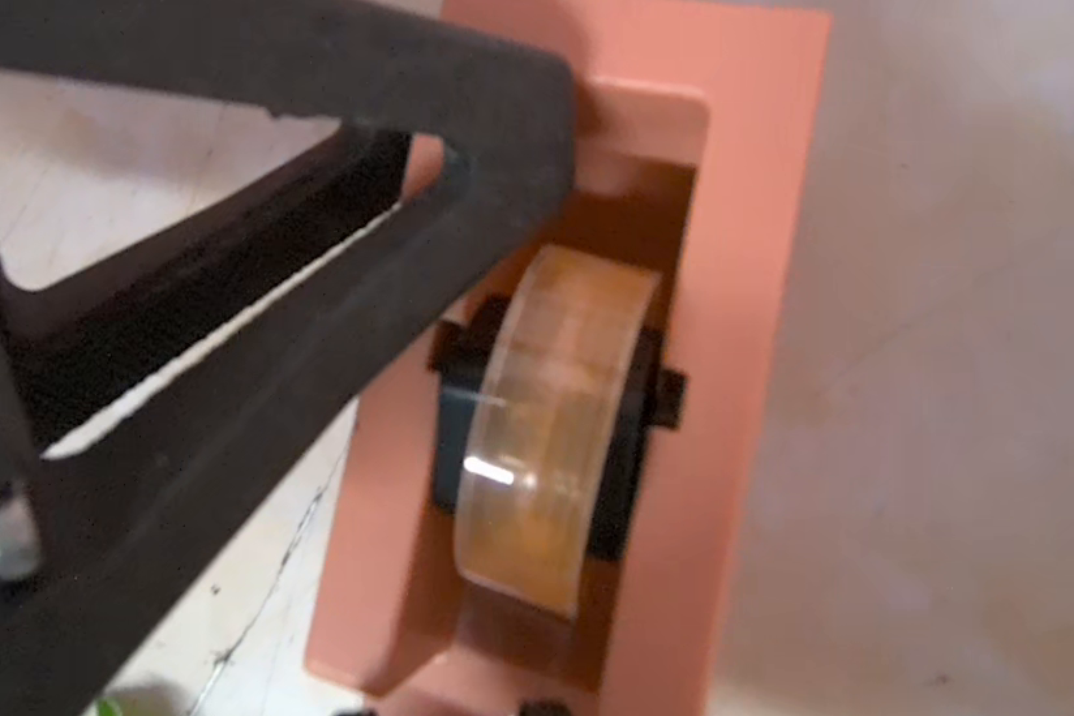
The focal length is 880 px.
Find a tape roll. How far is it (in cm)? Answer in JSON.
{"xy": [538, 438], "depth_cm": 10.2}
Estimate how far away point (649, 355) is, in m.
0.105
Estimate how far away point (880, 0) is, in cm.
15.0
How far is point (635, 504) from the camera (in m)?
0.103
